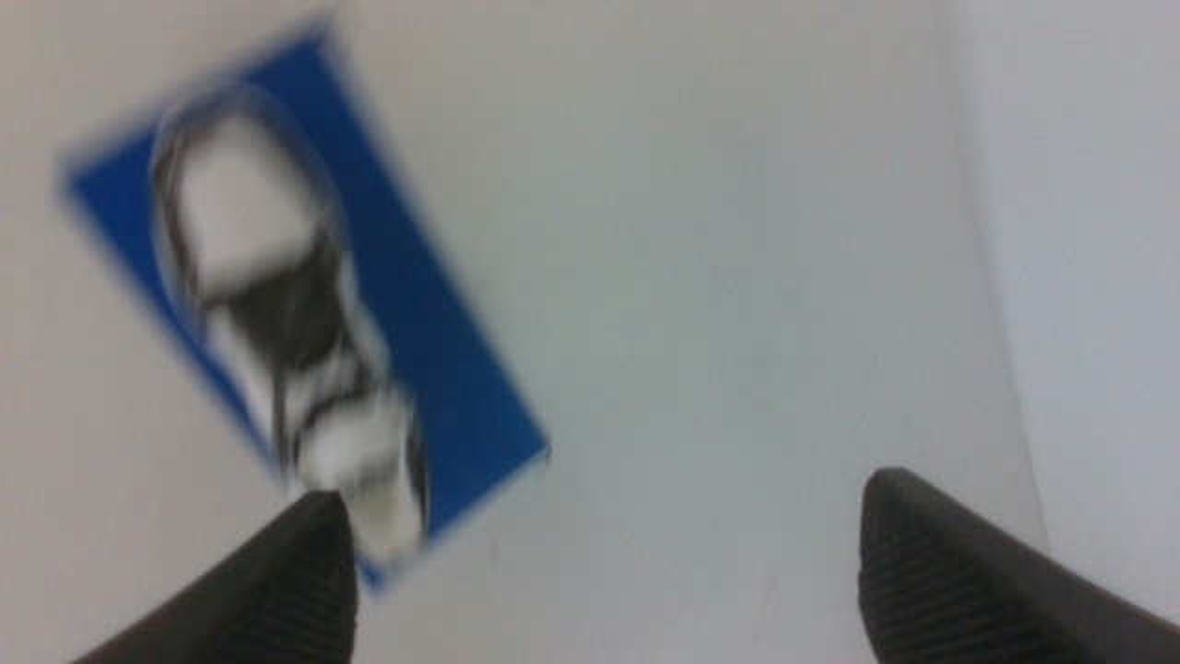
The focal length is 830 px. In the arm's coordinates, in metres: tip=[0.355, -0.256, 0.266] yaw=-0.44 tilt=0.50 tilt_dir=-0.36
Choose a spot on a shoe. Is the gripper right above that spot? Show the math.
Shoe: at (251, 238)
Going straight down, the gripper lands at: (331, 263)
Offset right in the image ≈ -0.023 m
Offset up in the image ≈ 0.011 m
Image right, in the arm's axes = (cos(yaw), sin(yaw)) = (cos(-0.44), sin(-0.44)) = (0.905, -0.426)
Image up, in the arm's axes = (-sin(yaw), cos(yaw)) = (0.426, 0.905)
Move = offset right × image right + offset up × image up = -0.023 × (0.905, -0.426) + 0.011 × (0.426, 0.905) = (-0.016, 0.020) m
Goal = tip + move = (0.355, -0.256) + (-0.016, 0.020) = (0.339, -0.236) m
Length of the move = √((-0.016)² + 0.020²) = 0.026 m
Lined up (within 0.02 m)? 0.026 ≥ 0.02, so no
